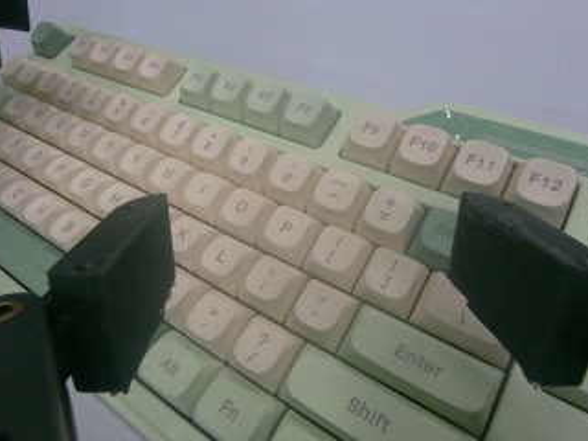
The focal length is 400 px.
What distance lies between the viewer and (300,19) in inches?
10.07

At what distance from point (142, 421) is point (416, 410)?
0.261 ft

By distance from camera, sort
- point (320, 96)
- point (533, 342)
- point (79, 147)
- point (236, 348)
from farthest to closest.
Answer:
point (79, 147) > point (320, 96) > point (236, 348) > point (533, 342)

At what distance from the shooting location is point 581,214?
0.398 feet

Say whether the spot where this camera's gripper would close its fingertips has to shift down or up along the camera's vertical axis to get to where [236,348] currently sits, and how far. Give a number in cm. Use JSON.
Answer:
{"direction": "down", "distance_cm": 3.1}

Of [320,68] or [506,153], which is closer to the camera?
[506,153]

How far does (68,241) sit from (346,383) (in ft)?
0.376

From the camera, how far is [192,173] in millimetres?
157

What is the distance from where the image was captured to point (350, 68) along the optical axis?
0.222 m

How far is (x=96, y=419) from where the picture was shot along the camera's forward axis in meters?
0.144

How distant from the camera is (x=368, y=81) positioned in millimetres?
214

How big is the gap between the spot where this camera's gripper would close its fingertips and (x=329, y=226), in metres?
0.021

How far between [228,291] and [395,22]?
0.632 feet

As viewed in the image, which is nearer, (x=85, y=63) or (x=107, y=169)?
(x=107, y=169)

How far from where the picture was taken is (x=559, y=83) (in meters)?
0.190

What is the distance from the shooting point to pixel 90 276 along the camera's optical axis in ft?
0.208

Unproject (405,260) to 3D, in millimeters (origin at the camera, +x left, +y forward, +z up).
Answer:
(-33, 121, -12)

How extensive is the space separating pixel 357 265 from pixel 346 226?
1.5 cm

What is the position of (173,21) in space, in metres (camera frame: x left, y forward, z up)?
(0.086, 0.283, 0.143)

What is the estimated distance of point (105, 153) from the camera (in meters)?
0.172

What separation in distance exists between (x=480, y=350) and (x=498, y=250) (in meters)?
0.041

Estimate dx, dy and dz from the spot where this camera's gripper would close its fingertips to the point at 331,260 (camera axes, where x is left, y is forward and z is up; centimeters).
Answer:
(-0.6, 1.4, -0.6)

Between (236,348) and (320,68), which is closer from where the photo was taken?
(236,348)

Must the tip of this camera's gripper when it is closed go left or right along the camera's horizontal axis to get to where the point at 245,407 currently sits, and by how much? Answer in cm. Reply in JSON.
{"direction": "left", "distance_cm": 1.9}

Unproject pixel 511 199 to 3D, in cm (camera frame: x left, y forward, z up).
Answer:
(-6.7, 12.4, 0.6)

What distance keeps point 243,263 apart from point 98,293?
0.070 metres

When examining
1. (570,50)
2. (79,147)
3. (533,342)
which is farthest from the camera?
(570,50)
